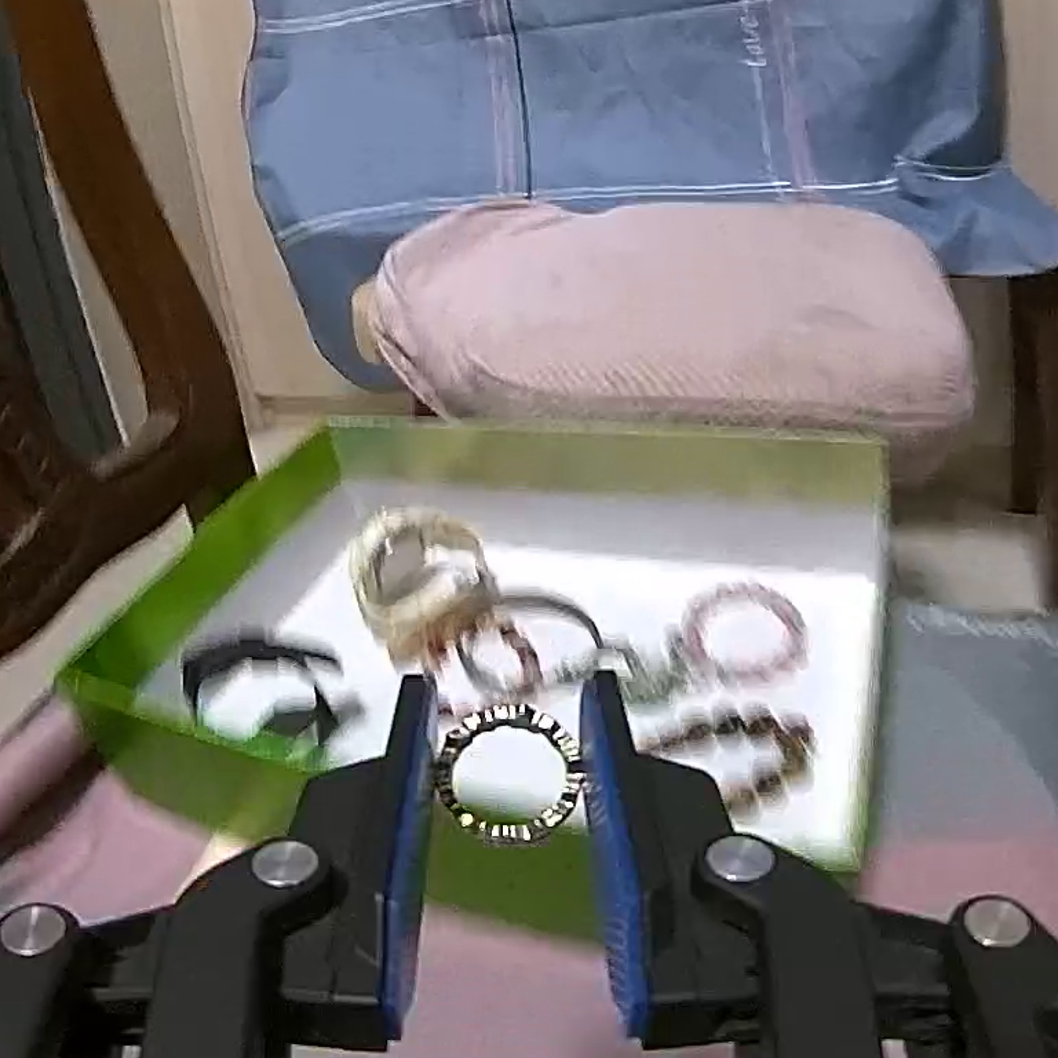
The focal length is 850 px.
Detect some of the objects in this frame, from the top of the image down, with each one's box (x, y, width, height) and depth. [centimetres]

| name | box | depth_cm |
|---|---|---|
| pink cushion | [364, 201, 610, 272] | 45.1 |
| green box | [59, 419, 828, 522] | 25.2 |
| black wristband | [180, 632, 163, 115] | 29.7 |
| brown beaded bracelet | [638, 707, 178, 104] | 28.0 |

